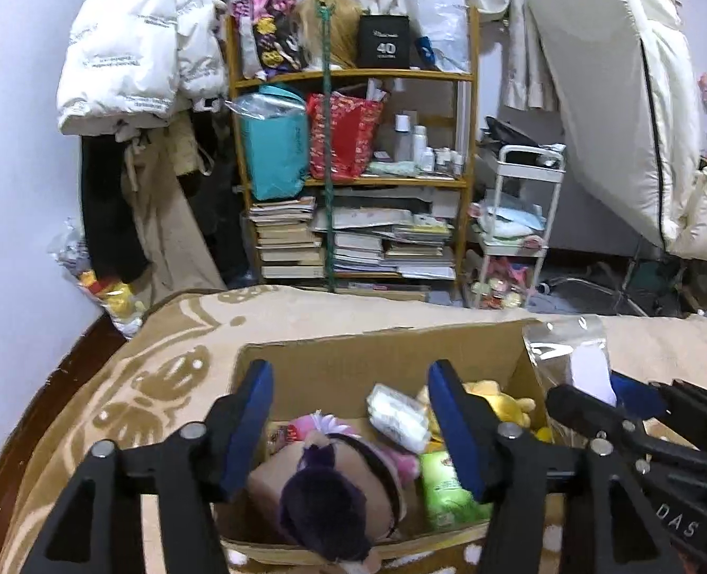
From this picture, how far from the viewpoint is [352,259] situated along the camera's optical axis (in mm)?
1071

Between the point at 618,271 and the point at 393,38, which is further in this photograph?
the point at 618,271

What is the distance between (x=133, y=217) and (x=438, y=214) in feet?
3.165

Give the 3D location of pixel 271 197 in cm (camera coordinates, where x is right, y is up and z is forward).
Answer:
(-24.4, 26.5, 92.5)

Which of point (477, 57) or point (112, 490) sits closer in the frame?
point (112, 490)

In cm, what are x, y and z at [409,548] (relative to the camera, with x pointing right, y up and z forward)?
(3.3, -15.3, 14.4)

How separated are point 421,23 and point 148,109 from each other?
736mm

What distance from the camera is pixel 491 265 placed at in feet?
3.559

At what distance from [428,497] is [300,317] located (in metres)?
0.292

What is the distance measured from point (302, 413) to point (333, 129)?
77.5 centimetres

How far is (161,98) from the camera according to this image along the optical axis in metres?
0.533

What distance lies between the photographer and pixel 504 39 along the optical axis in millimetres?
813

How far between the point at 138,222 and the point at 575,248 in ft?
5.698

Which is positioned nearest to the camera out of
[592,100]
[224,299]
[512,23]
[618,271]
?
[224,299]

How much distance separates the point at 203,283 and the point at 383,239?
24.54 inches

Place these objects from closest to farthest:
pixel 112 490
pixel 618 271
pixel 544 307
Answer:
1. pixel 112 490
2. pixel 544 307
3. pixel 618 271

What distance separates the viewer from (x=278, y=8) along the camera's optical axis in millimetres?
631

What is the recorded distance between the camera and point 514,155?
0.705 m

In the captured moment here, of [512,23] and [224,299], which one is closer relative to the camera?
[224,299]

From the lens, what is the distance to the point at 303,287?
3.622 feet

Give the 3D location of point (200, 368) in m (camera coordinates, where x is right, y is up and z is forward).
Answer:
(-0.184, -0.099, 0.356)

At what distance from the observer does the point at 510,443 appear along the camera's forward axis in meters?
0.070

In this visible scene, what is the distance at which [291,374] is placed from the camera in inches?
9.68
